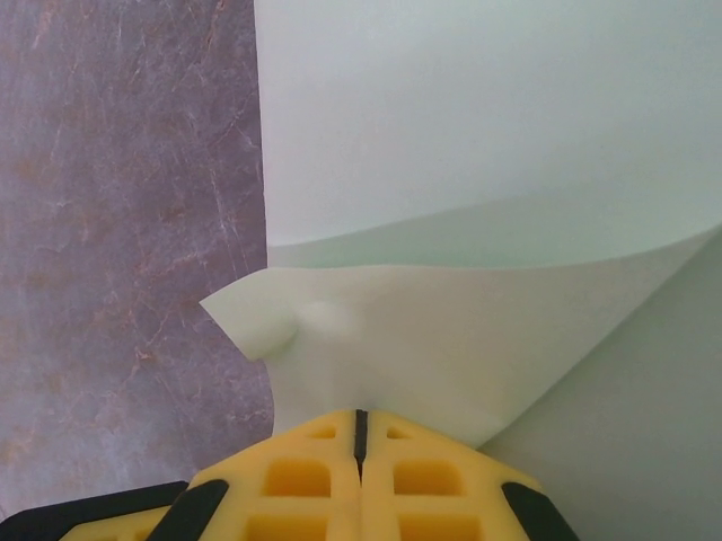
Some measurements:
depth of the spot at pixel (633,513)
[A] 6.3 cm
[B] 13.0 cm
[C] 26.8 cm
[D] 55.1 cm
-> [A]
Depth check: which is nearer the camera, the spot at pixel (465,158) or the spot at pixel (326,149)?
[A] the spot at pixel (465,158)
[B] the spot at pixel (326,149)
-> [A]
Is it more than 40 cm from the camera to the spot at pixel (151,258)?
[A] No
[B] Yes
-> [A]
Compare the depth of the spot at pixel (111,276) and the spot at pixel (163,206). Which is farther?
[A] the spot at pixel (163,206)
[B] the spot at pixel (111,276)
-> [B]
i need the depth for the spot at pixel (581,37)
[A] 6.0 cm
[B] 4.1 cm
[C] 8.9 cm
[D] 13.0 cm
-> [A]
How far from the spot at pixel (326,149) is the spot at pixel (151,258)?
[A] 9.6 cm
[B] 17.7 cm
-> [A]
how far is the spot at pixel (633,513) from the spot at pixel (111,276) in real life
[A] 13.7 cm
[B] 9.7 cm
[C] 6.9 cm
[D] 19.4 cm
-> [D]
